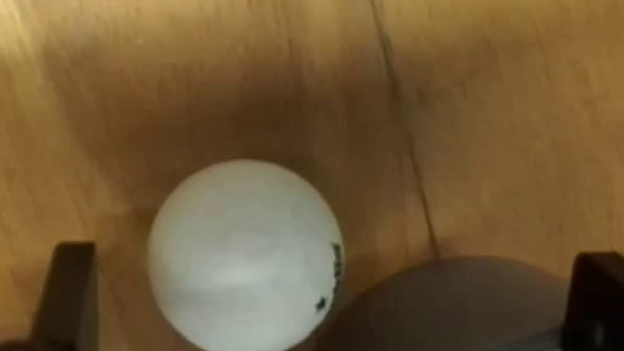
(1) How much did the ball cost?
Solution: I can't tell the ball's price from a photo.
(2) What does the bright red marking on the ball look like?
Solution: The marking is black, not red.
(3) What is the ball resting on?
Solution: A wooden surface.
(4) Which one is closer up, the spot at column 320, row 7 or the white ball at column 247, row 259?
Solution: white ball at column 247, row 259
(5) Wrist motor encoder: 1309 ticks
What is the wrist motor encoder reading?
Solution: 1309 ticks.
